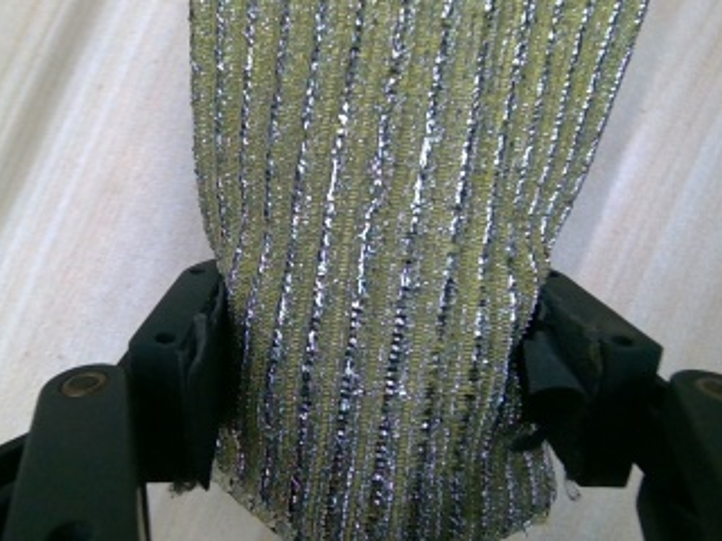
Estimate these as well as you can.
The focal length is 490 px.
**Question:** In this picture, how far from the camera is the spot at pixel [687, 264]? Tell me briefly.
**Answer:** About 5.1 inches from the camera.

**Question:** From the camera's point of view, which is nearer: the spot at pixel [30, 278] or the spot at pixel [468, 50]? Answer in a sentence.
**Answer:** The spot at pixel [468, 50] is nearer the lens.

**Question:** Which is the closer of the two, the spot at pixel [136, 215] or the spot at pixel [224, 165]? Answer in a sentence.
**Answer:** That's the spot at pixel [224, 165].

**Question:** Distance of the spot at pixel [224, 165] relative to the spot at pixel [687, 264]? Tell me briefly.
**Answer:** About 4.6 inches.

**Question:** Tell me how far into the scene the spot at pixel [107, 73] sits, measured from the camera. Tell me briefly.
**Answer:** Depth: 5.3 inches.

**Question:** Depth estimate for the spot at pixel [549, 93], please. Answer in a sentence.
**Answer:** That's 2.7 inches.

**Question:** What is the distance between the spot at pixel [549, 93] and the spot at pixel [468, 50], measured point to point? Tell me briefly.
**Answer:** Just about 0.5 inches.

